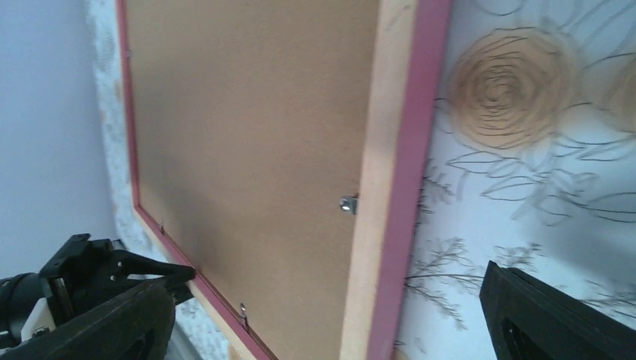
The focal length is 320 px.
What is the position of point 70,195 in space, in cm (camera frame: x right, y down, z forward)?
(-57.6, 2.9, 73.6)

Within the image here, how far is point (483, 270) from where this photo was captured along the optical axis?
0.393 feet

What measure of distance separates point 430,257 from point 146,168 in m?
0.40

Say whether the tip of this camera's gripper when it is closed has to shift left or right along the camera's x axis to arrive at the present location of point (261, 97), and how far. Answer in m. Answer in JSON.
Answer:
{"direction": "left", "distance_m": 0.039}

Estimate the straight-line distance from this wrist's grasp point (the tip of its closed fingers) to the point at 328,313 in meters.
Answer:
0.10

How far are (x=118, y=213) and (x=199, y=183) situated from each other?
535mm

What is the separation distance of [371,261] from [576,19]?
0.11 metres

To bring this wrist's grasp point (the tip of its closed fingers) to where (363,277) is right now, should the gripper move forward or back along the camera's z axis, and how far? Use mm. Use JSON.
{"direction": "forward", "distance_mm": 50}

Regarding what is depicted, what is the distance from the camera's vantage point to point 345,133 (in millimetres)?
155

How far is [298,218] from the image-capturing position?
0.626ft

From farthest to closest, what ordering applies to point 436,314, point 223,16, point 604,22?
point 223,16 > point 436,314 > point 604,22

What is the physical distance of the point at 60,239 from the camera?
74.3 centimetres

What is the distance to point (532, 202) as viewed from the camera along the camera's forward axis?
0.343ft

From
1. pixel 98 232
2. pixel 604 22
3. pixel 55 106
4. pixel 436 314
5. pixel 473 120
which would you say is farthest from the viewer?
pixel 98 232

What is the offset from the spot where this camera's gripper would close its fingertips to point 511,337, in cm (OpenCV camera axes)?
(5.0, 0.8, -1.0)

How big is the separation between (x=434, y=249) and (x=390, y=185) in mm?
34

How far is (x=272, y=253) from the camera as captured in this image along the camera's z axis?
21.8 centimetres

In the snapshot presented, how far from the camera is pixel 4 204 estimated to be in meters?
0.67

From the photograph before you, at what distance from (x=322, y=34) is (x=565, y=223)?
12.8 cm

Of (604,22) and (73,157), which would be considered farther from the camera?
(73,157)

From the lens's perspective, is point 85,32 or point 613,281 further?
point 85,32

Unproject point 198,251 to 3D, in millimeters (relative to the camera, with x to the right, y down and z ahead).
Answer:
(-121, 69, 322)

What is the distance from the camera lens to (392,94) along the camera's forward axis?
0.12m

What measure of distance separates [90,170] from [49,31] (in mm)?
298

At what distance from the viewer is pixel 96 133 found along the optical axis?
743 millimetres

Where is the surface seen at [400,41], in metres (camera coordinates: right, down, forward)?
(0.029, -0.051, 0.116)

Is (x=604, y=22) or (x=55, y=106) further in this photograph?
(x=55, y=106)
